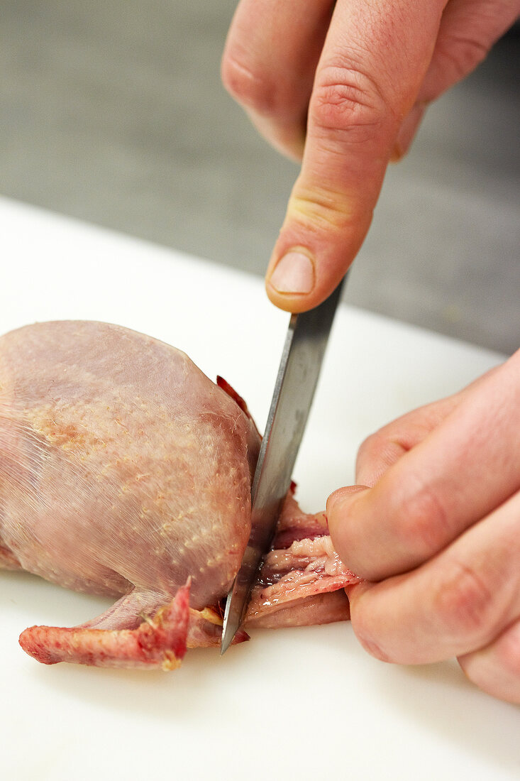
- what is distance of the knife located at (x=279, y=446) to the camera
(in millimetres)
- Roughly 268 millimetres from the viewpoint.
